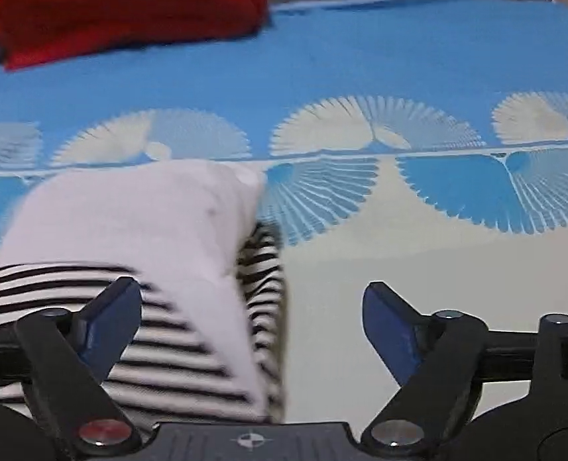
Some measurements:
The distance from the camera to the point at (334, 97) comes out to 69.6cm.
The point at (334, 97) and the point at (335, 413) sit about 49.1cm from each other.
Behind the point at (335, 413), at a greater camera distance, sits the point at (154, 73), by 49.4cm.
